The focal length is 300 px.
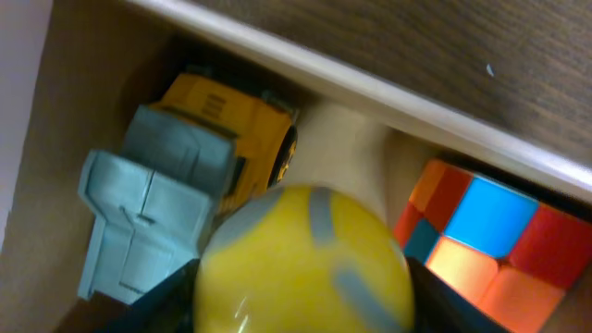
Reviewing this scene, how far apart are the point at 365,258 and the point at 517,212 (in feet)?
0.237

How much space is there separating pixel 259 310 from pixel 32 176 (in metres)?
0.210

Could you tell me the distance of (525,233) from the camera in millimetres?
107

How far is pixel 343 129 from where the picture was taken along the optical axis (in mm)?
161

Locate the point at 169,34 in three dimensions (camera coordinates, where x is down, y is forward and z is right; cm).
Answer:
(-7.4, 16.8, -7.0)

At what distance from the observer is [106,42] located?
174 mm

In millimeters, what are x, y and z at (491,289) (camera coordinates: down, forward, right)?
(47, 112, 75)

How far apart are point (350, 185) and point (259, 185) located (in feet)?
0.203

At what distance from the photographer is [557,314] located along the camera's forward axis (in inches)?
4.23

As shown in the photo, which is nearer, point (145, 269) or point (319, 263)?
point (319, 263)

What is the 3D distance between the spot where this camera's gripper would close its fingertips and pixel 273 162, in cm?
4.9

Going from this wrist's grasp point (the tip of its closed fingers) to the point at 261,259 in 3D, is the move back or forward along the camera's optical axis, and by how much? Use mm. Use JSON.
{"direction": "back", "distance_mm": 24}

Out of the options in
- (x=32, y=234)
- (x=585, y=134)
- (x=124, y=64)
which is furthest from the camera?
(x=32, y=234)

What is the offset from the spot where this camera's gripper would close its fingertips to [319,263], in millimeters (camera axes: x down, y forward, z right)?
(-12, -26, 6)

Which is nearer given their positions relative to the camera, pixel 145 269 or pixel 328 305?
pixel 328 305

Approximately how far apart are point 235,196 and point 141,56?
0.117m

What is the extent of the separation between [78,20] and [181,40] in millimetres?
65

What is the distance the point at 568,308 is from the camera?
105 mm

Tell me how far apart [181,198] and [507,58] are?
162mm

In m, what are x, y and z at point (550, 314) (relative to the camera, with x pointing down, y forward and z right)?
(0.055, 0.109, 0.094)

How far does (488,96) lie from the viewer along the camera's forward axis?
0.149 meters

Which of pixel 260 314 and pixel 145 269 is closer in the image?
pixel 260 314

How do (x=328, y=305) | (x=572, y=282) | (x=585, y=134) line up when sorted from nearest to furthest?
(x=328, y=305)
(x=572, y=282)
(x=585, y=134)

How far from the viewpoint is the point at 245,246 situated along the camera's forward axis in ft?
0.240

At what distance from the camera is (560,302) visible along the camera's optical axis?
0.354 ft

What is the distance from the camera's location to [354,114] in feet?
0.521

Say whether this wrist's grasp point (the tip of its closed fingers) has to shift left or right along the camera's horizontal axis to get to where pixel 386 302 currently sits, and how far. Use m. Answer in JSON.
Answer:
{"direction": "right", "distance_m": 0.022}
